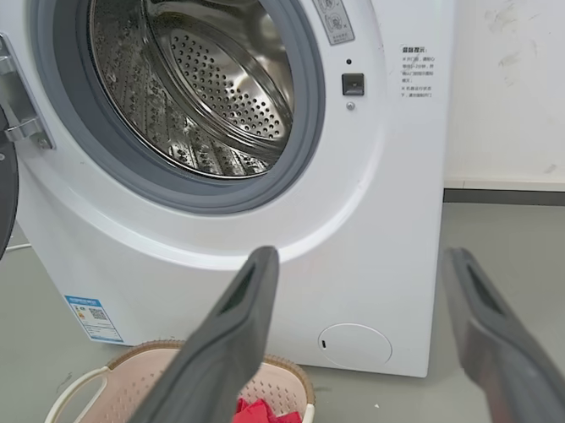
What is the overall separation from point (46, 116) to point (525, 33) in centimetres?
88.1

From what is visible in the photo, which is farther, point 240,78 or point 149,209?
point 240,78

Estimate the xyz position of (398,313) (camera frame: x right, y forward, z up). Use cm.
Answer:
(16.1, 56.1, -14.3)

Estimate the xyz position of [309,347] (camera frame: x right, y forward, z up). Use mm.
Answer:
(42, 654, -216)

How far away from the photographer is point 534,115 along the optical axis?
0.902m

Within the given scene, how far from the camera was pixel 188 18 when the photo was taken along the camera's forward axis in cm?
81.9

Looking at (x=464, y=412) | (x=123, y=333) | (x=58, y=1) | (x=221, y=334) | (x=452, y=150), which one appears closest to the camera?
(x=221, y=334)

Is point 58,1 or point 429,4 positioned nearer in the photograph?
point 429,4

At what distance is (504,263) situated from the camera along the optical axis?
855 millimetres

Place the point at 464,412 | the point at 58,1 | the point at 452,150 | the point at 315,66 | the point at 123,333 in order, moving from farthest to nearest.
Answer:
the point at 452,150 > the point at 123,333 > the point at 464,412 > the point at 58,1 > the point at 315,66

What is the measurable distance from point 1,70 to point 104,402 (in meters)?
0.431

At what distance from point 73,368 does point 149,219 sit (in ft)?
1.277

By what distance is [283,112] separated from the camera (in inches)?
33.99

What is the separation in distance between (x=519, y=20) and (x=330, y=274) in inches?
27.63

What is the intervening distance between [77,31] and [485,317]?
59.8 centimetres

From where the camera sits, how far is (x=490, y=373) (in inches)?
3.01

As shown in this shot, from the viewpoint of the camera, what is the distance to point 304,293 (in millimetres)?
588

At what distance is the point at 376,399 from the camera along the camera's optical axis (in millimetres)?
643

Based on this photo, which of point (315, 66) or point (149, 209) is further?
point (149, 209)

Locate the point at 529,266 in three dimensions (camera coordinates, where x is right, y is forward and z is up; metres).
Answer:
(0.535, 0.833, -0.118)

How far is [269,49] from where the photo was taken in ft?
2.695

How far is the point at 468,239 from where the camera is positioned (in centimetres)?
94.1

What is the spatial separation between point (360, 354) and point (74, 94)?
0.526 meters
